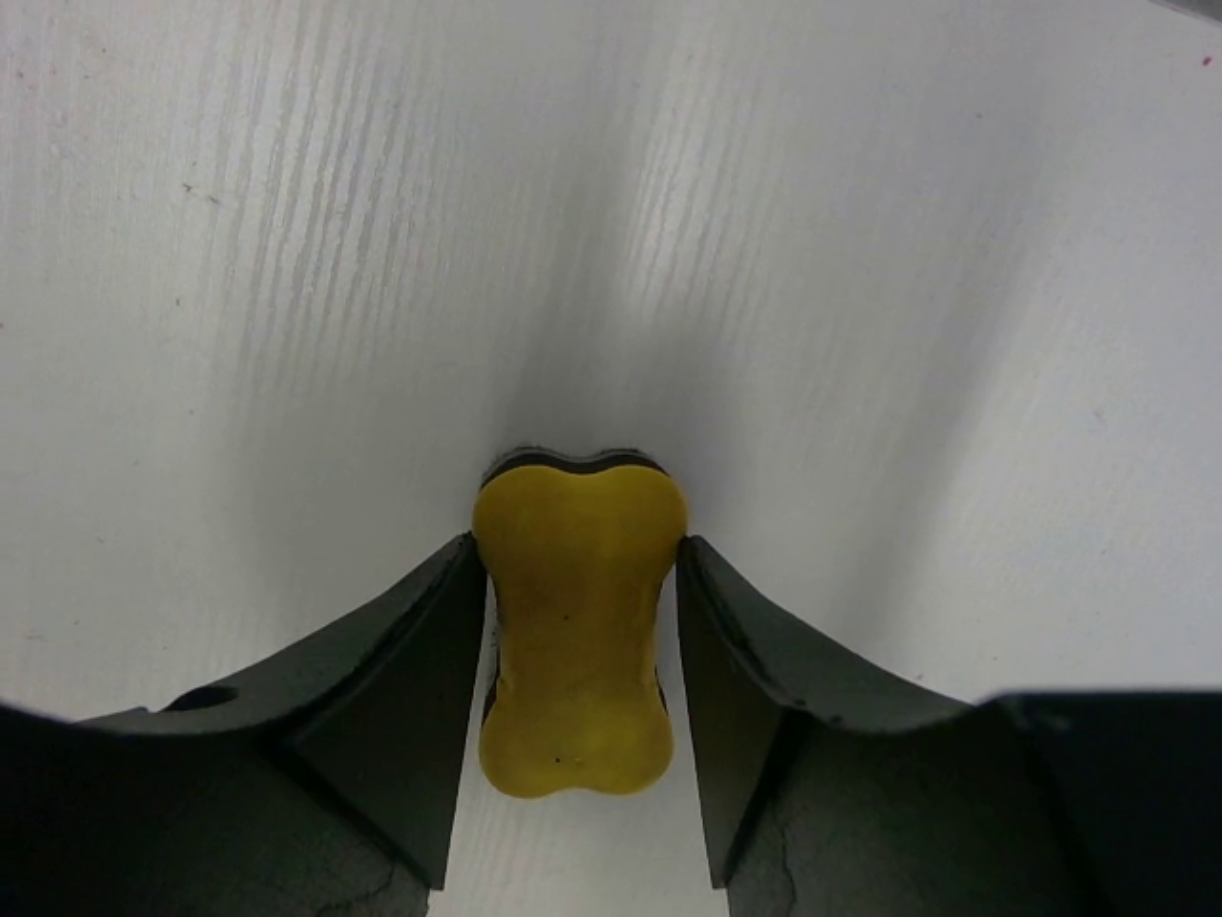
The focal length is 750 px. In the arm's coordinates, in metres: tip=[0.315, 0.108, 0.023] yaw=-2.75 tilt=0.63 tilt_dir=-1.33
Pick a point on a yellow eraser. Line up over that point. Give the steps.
Yellow eraser: pixel (575, 640)
Where the gripper would land: (581, 553)
Error right in the image ≈ -0.002 m
Error up in the image ≈ -0.014 m
Image right, in the arm's axes = (cos(yaw), sin(yaw)) = (cos(-2.75), sin(-2.75)) = (-0.924, -0.382)
Image up, in the arm's axes = (-sin(yaw), cos(yaw)) = (0.382, -0.924)
Move = error right * image right + error up * image up = -0.002 * (-0.924, -0.382) + (-0.014) * (0.382, -0.924) = (-0.004, 0.014) m
Target = tip + move = (0.315, 0.108) + (-0.004, 0.014) = (0.311, 0.122) m
Distance to move = sqrt((-0.004)^2 + 0.014^2) = 0.015 m
Lined up to begin with (within 0.02 m)? 0.015 < 0.02, so yes
